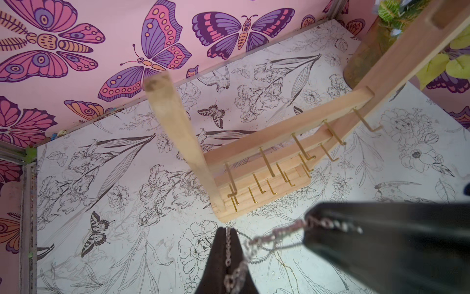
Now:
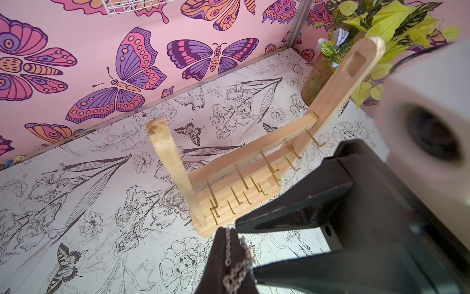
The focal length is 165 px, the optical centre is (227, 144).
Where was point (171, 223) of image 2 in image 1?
[191, 204]
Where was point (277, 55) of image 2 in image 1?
[316, 29]
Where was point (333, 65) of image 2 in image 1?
[392, 32]
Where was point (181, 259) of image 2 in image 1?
[199, 241]
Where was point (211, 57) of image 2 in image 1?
[239, 32]
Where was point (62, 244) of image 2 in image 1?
[94, 212]
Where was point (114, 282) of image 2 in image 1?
[137, 252]
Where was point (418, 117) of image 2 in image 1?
moved
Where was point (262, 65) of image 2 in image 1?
[296, 40]
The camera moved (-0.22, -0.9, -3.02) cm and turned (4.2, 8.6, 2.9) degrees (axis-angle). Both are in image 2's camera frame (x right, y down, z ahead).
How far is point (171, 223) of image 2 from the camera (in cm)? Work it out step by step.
In image 1: (191, 204)
Lens distortion: small, but non-square pixels can throw off triangulation
Depth ≈ 40.8 cm
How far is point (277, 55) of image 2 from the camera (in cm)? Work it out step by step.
In image 1: (316, 29)
Lens distortion: small, but non-square pixels can throw off triangulation
Depth ≈ 71.7 cm
